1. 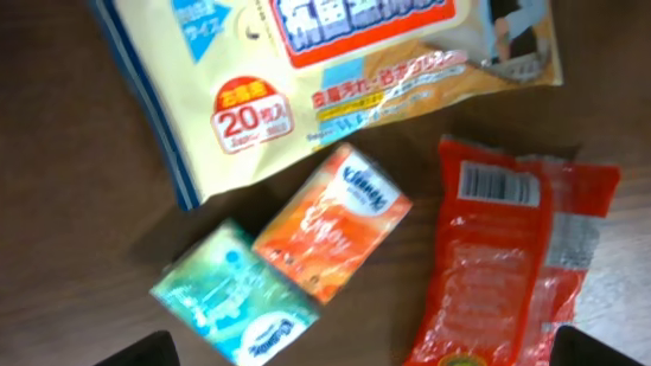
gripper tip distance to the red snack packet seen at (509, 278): 0.146 metres
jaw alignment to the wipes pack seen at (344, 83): 0.011 metres left, 0.046 metres up
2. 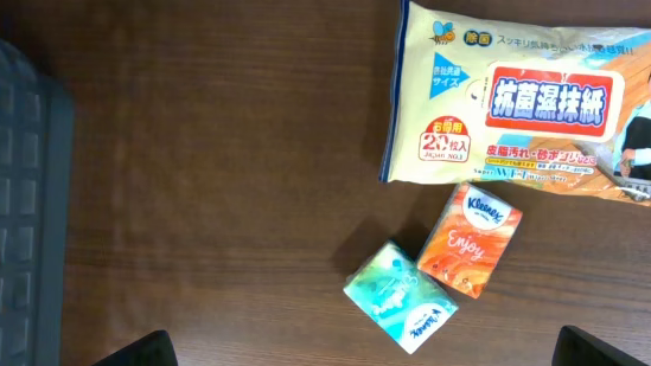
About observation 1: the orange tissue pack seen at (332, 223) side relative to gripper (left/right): Left
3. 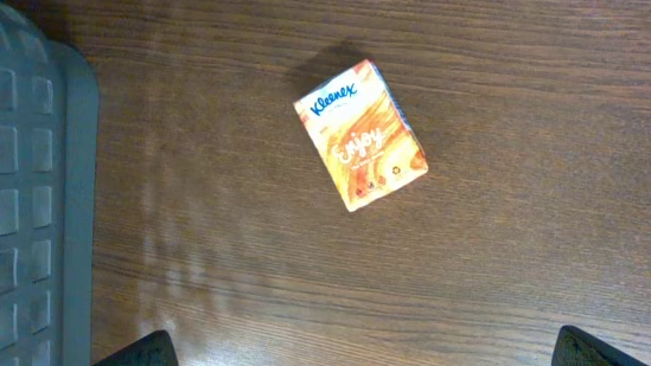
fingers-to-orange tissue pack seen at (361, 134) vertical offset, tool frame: 0.015 metres up
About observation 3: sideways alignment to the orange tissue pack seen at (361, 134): 0.003 metres left
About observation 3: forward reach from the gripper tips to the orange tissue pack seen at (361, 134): 0.150 metres
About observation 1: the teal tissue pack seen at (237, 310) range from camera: 0.205 metres
